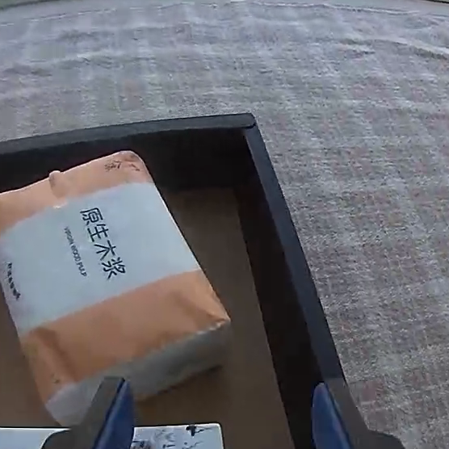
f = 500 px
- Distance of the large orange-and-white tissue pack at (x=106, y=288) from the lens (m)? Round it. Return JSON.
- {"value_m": 0.21}
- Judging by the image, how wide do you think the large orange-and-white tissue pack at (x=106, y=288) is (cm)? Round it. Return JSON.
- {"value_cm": 8}
